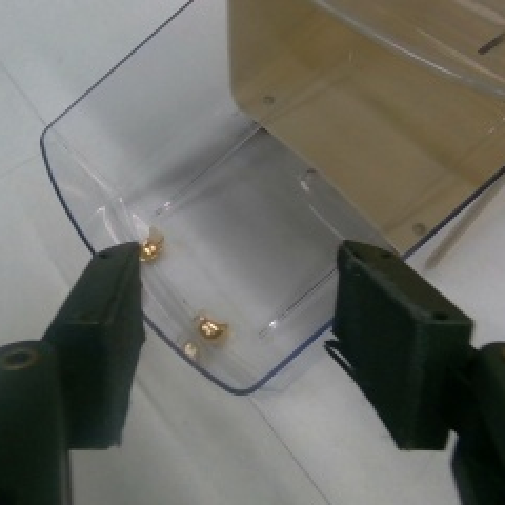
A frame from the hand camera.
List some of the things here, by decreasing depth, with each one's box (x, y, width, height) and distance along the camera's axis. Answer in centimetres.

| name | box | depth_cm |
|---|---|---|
| gold metal bell | [139, 227, 25, 36] | 20.9 |
| gold metal bell | [196, 314, 33, 29] | 18.8 |

